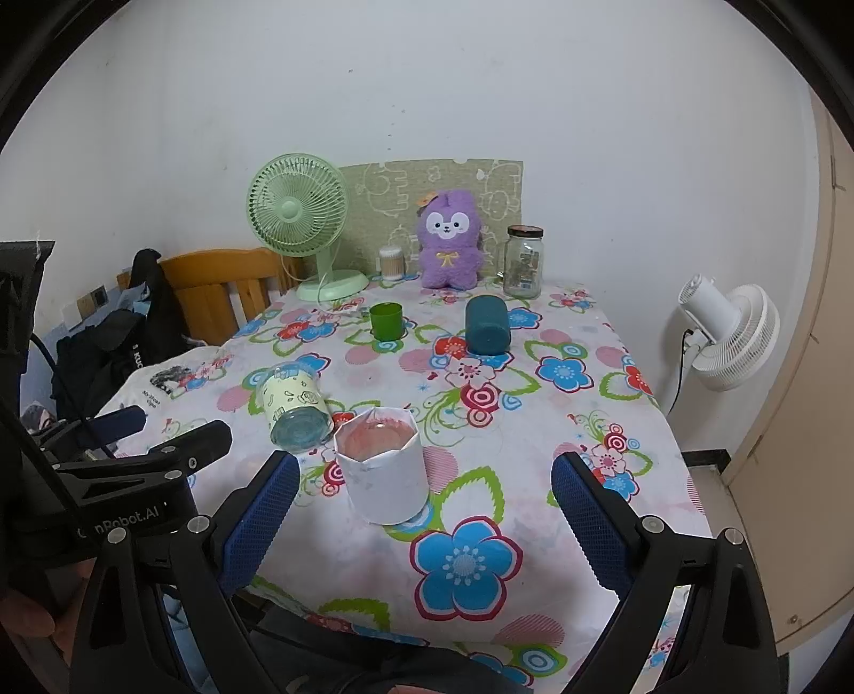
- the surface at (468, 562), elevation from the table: 0.0 cm.
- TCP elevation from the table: 14.4 cm.
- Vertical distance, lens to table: 24.5 cm.
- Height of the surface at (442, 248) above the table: 8.9 cm.
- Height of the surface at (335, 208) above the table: 19.7 cm.
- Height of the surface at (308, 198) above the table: 22.6 cm.
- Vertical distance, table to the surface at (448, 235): 11.7 cm.
